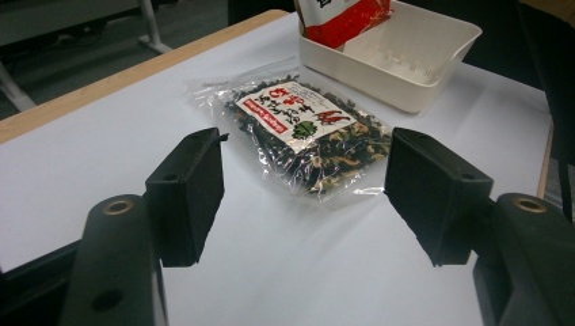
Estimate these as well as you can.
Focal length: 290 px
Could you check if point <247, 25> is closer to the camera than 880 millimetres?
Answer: Yes
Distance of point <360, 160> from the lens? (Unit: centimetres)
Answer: 32.1 centimetres
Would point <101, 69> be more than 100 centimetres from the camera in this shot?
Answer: Yes
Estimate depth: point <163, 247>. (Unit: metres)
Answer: 0.078 metres
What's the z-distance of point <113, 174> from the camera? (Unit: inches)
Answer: 12.1 inches
